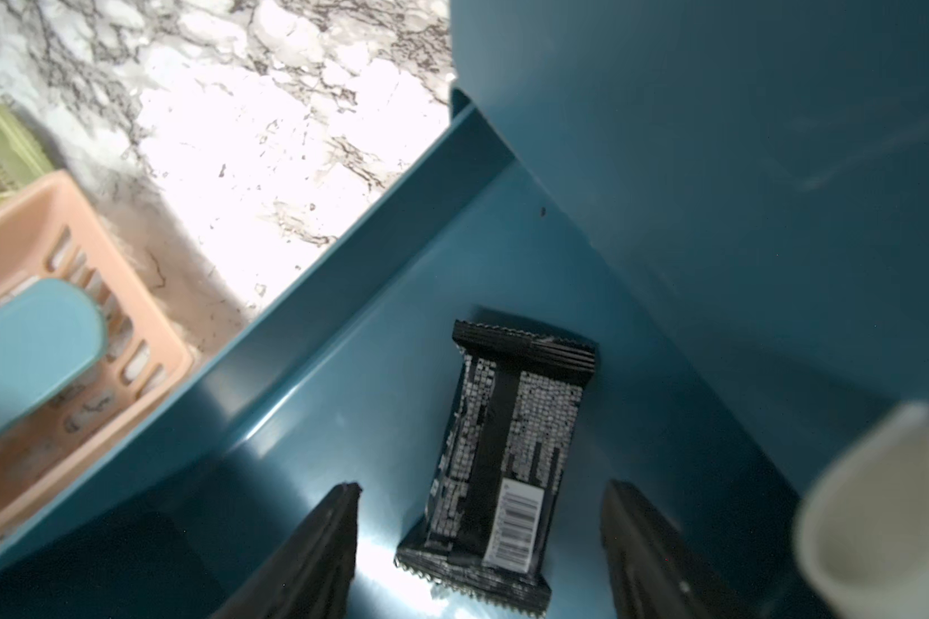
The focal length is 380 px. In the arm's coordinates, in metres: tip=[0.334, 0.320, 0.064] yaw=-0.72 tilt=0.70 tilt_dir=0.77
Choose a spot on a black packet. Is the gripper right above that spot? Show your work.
Black packet: pixel (475, 543)
Spot straight below the gripper: (468, 480)
Offset right in the picture ≈ 0.003 m
Offset up in the picture ≈ -0.019 m
Picture right, in the arm's axes = (cos(yaw), sin(yaw)) = (cos(-0.72), sin(-0.72)) = (0.752, -0.659)
Picture up, in the arm's axes = (-sin(yaw), cos(yaw)) = (0.659, 0.752)
Move = offset right * picture right + offset up * picture up = 0.003 * (0.752, -0.659) + (-0.019) * (0.659, 0.752) = (-0.010, -0.016) m
New position = tip + move = (0.334, 0.320) + (-0.010, -0.016) = (0.324, 0.304) m
Length of the move = sqrt((-0.010)^2 + (-0.016)^2) = 0.019 m
Lined up (within 0.02 m)? 0.019 < 0.02, so yes
